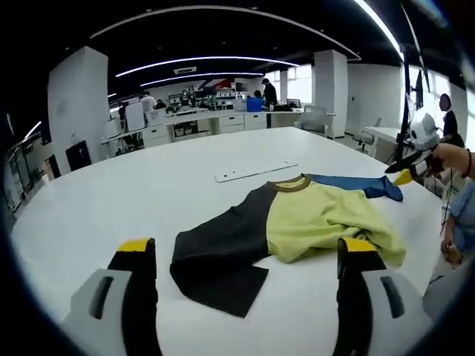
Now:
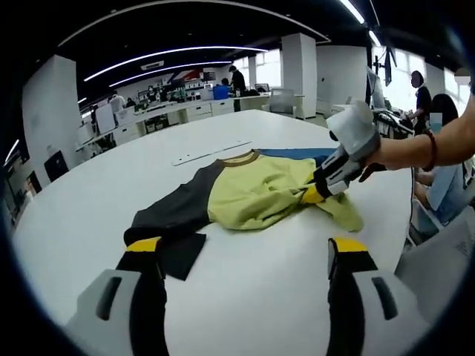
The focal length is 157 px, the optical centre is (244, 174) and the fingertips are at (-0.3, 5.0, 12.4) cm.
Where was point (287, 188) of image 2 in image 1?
[343, 221]
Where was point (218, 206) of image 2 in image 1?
[279, 237]
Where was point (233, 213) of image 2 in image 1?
[295, 247]
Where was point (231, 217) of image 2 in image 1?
[294, 251]
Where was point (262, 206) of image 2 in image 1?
[326, 242]
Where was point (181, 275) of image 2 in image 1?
[240, 312]
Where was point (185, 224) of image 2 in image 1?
[241, 254]
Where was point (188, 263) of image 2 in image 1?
[247, 300]
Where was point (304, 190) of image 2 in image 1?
[358, 225]
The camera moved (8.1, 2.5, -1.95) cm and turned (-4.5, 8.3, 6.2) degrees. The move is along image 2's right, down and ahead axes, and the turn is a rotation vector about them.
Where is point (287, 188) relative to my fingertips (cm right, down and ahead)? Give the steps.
In image 1: (343, 221)
Lens distortion: too large to triangulate
Estimated depth ≈ 29.4 cm
Right of the camera ≈ 8.4 cm
Down from the camera ≈ 2.7 cm
Offset = (right, down, depth) − fingertips = (8.4, 2.7, 29.4) − (-0.3, 5.0, 12.4) = (8.7, -2.3, 17.0) cm
Between the fingers? no
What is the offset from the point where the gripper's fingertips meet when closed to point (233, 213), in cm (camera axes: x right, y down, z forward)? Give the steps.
In image 1: (295, 247)
Lens distortion: too large to triangulate
Estimated depth ≈ 25.5 cm
Right of the camera ≈ -1.8 cm
Down from the camera ≈ 6.6 cm
Offset = (right, down, depth) − fingertips = (-1.8, 6.6, 25.5) − (-0.3, 5.0, 12.4) = (-1.5, 1.6, 13.1) cm
Between the fingers? no
